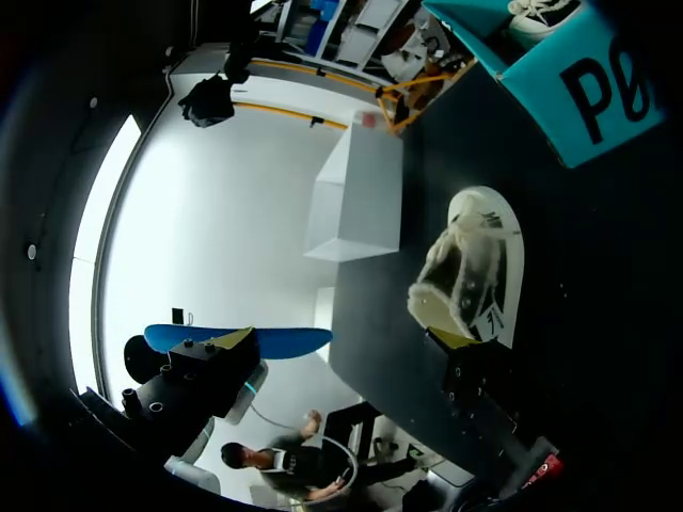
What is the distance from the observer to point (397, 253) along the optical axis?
0.482 meters

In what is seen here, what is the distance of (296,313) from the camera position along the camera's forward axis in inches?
64.88

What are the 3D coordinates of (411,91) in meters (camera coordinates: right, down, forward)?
(0.655, -1.549, 1.680)

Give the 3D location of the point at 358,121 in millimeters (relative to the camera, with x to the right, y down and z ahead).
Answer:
(167, -1465, 2199)

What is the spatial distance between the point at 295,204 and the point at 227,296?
2.944ft

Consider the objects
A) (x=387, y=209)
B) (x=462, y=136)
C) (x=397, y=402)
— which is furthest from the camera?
(x=387, y=209)

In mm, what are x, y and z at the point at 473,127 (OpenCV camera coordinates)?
(220, -211, 290)

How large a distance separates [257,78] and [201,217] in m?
1.435

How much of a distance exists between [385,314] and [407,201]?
254 mm

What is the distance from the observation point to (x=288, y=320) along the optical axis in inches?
63.67

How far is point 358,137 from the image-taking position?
47.3 centimetres

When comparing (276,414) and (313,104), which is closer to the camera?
(276,414)

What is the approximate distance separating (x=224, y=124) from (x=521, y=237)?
7.586 feet

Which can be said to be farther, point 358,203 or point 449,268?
point 358,203

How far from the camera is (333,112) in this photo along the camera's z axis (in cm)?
211.1

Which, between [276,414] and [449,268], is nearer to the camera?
[449,268]

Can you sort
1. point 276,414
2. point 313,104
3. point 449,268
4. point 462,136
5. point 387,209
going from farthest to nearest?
point 313,104 → point 276,414 → point 387,209 → point 462,136 → point 449,268

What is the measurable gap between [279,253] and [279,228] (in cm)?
19.3

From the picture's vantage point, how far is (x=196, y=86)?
97.1 cm

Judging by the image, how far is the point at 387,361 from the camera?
1.426ft

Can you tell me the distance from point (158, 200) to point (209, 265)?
77.4 cm

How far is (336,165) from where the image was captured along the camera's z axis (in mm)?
677

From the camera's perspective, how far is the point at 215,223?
1544mm
